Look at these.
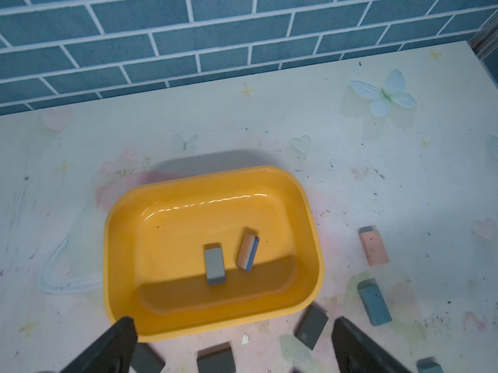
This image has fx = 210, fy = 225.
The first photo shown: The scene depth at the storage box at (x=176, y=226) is 0.292 metres.
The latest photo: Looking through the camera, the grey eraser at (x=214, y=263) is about 0.271 metres away.
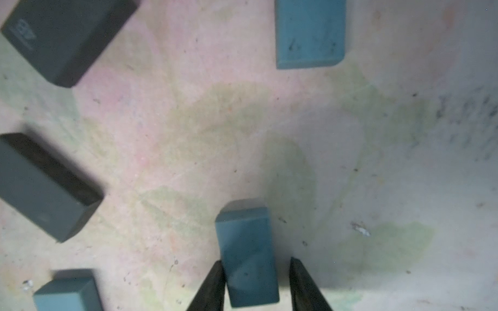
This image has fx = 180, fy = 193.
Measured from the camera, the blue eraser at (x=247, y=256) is 0.080 metres away.
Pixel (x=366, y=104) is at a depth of 0.080 metres.
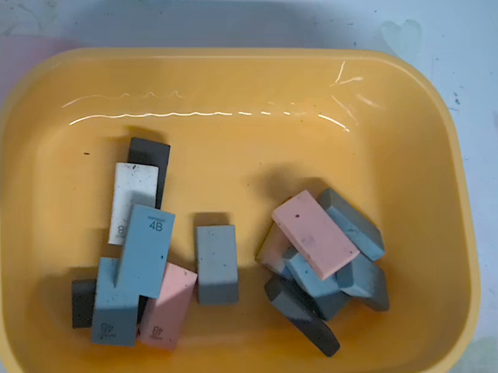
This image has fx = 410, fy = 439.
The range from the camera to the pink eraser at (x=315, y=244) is 0.244 metres.
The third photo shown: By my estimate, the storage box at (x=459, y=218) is 0.247 metres from the camera.
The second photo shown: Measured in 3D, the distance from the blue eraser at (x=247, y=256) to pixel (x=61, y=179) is 0.090 metres.
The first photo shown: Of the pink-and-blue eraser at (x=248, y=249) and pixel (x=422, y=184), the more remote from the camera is pixel (x=422, y=184).
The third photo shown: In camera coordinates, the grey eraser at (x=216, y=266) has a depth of 0.250 metres.
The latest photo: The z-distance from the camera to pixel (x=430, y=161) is 0.260 metres.
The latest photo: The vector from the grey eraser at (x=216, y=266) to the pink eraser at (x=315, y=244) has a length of 0.058 metres.
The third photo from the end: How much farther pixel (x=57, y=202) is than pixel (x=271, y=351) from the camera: 0.039 metres.
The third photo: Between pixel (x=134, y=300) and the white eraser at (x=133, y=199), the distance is 0.052 metres.
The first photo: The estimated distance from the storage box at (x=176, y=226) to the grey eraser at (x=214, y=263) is 0.075 metres.
